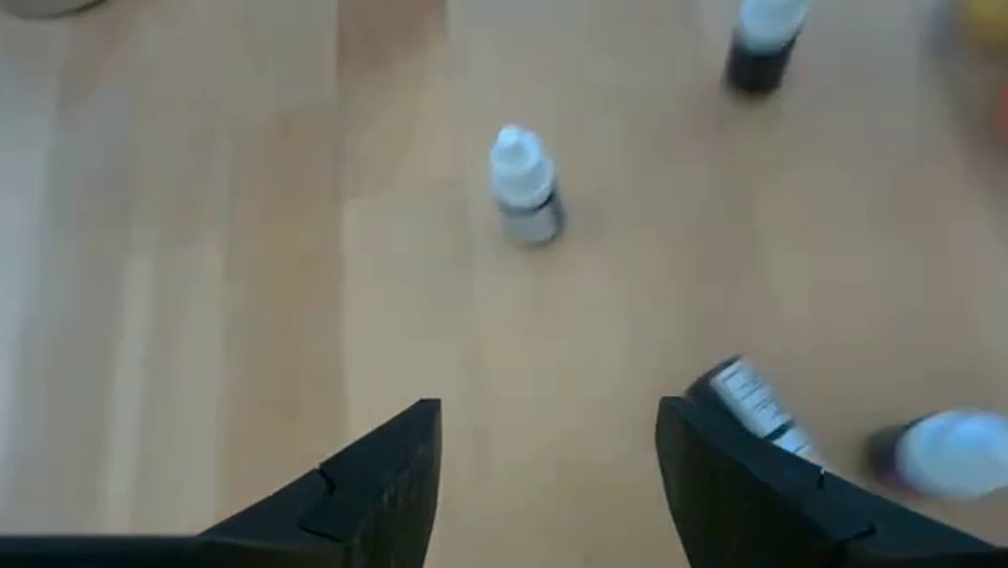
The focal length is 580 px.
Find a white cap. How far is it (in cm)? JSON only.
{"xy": [964, 450], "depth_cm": 12.0}
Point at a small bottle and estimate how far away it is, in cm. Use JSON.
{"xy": [524, 179], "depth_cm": 16.4}
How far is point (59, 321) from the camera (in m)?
0.234
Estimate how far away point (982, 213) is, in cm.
17.0
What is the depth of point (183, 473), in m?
0.200
